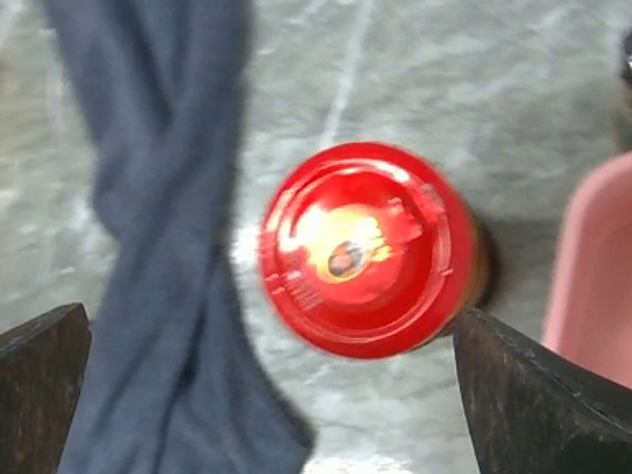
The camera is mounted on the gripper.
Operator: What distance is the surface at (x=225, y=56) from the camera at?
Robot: approx. 35.5 centimeters
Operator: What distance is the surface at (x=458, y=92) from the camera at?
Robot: approx. 32.3 centimeters
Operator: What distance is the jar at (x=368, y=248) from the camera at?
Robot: approx. 19.1 centimeters
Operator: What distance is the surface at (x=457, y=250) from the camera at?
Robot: approx. 18.6 centimeters
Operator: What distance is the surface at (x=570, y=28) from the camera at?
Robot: approx. 30.8 centimeters
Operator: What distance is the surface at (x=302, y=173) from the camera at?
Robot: approx. 20.2 centimeters
